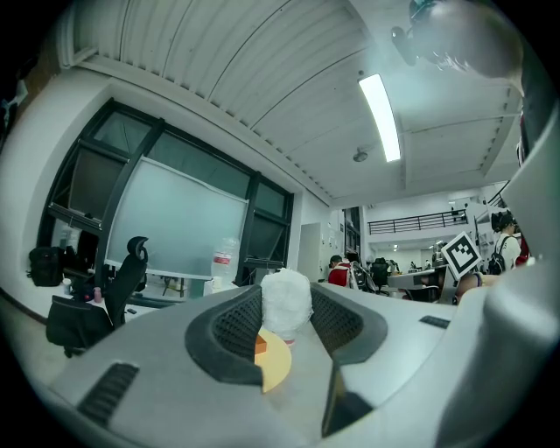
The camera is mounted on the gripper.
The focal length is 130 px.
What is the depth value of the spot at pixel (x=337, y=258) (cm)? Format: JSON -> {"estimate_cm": 191.1}
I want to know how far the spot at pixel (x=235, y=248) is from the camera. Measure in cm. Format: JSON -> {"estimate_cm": 125.5}
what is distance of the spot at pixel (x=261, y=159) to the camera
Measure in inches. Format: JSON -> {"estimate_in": 76.7}
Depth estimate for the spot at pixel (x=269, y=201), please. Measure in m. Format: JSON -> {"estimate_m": 2.589}
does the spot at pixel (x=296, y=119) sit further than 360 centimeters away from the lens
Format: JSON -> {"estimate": false}
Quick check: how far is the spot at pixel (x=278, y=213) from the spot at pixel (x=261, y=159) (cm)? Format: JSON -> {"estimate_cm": 114.4}
